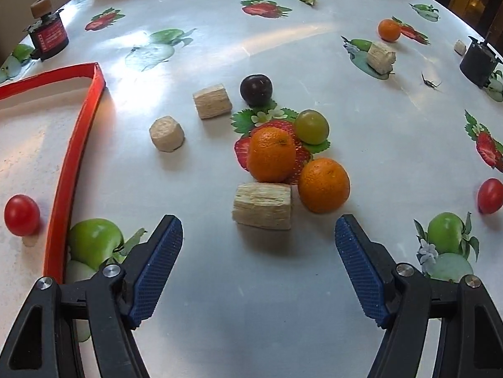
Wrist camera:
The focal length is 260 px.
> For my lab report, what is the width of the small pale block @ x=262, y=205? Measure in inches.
~1.3 inches
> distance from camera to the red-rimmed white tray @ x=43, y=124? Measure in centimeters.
~19.4 centimeters
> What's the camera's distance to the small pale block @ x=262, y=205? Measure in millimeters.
~143 millimeters
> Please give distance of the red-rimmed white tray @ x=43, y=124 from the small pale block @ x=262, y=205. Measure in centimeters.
~23.6 centimeters
